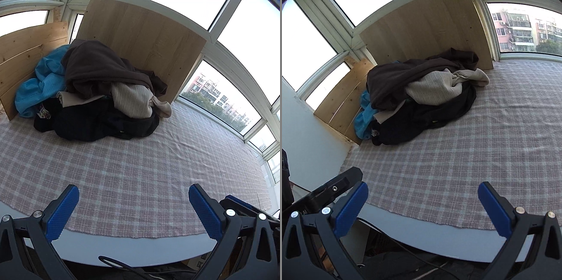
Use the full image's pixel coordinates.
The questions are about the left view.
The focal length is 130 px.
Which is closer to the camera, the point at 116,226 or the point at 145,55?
the point at 116,226

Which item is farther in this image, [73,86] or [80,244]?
[73,86]

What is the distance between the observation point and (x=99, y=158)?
28.7 cm

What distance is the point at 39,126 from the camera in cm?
25.2

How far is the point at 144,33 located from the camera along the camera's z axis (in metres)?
0.377

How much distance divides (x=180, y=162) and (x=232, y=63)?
545 mm

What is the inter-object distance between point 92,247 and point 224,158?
0.618m

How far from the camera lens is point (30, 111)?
0.242 m

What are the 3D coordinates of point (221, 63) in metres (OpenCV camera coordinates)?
(0.386, -0.363, 0.459)

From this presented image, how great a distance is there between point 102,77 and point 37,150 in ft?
0.711

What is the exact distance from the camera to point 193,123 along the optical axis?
590 millimetres

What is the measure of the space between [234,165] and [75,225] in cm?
71.1

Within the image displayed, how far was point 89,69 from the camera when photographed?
23.7 cm

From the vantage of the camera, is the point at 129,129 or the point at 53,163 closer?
the point at 53,163

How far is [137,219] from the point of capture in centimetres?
23.6

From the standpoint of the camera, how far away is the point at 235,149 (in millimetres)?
669

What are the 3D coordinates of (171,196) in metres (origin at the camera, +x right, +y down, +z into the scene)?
(0.078, 0.139, 0.300)

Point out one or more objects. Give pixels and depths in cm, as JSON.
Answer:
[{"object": "pink-and-white checked cloth", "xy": [125, 168], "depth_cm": 30.0}, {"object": "beige ribbed knit", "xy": [131, 100], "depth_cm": 33.1}, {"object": "black garment", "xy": [97, 122], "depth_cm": 30.9}, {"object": "dark brown garment", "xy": [97, 66], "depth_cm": 24.4}]
